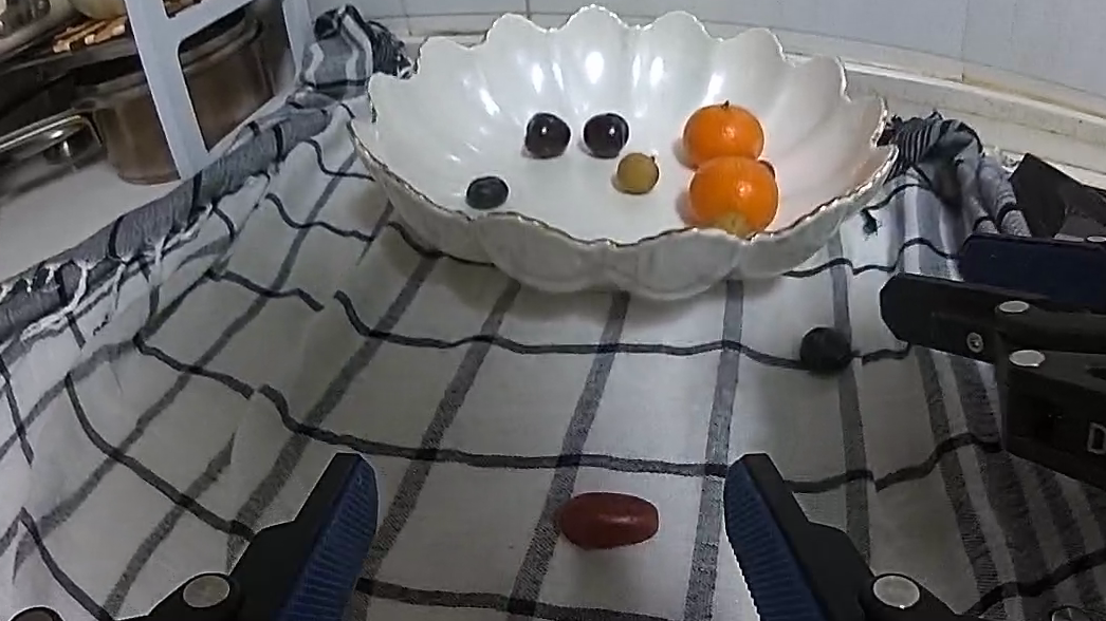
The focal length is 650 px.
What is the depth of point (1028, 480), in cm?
19.0
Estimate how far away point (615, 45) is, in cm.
43.2
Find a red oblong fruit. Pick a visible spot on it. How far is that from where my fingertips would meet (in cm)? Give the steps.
Where the fingertips would meet: pixel (548, 465), depth ≈ 13.1 cm
Red oblong fruit: pixel (601, 520), depth ≈ 20.2 cm
Forward = object depth - fingertip depth = 20.2 - 13.1 = 7.1 cm
Right of the fingertips ≈ 1.7 cm
Down from the fingertips ≈ 3.8 cm
Distance = sqrt(forward^2 + right^2 + down^2) = sqrt(7.1^2 + 1.7^2 + 3.8^2) = 8.2 cm
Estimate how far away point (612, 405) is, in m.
0.25
